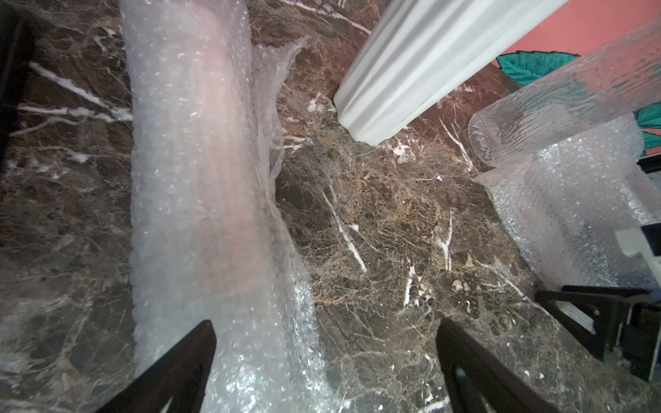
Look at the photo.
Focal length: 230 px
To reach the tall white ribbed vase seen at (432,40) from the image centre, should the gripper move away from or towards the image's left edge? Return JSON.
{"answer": "away from"}
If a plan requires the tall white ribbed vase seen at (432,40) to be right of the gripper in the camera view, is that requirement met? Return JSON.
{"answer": "yes"}
